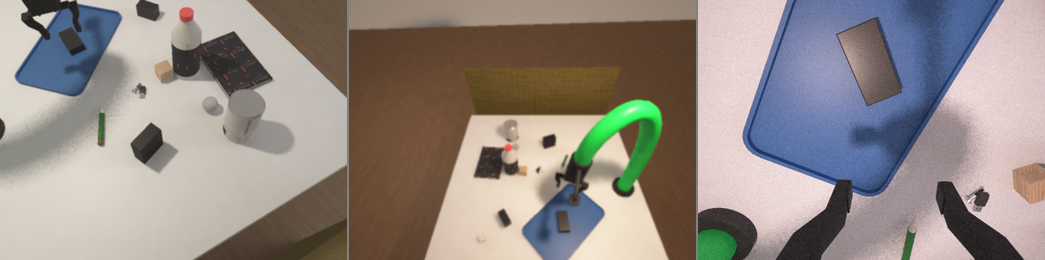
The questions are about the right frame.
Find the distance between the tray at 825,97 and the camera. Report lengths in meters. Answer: 0.250 m
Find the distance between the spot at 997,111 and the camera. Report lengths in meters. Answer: 0.269 m
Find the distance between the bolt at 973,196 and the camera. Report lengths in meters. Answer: 0.308 m
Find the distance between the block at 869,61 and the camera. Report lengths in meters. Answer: 0.217 m
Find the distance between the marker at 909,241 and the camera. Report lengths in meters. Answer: 0.328 m
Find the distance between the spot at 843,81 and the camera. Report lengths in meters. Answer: 0.245 m
